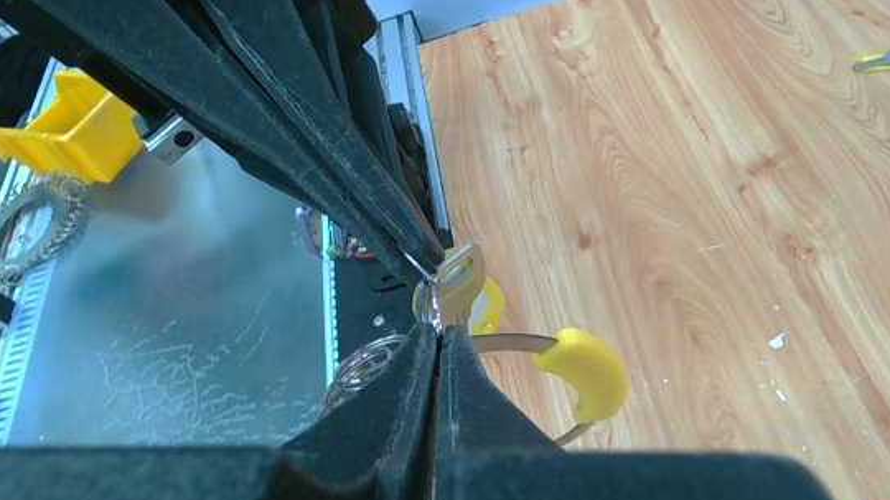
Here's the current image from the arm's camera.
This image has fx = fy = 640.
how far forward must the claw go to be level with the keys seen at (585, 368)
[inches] 0.4 in
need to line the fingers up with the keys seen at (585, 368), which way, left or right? right
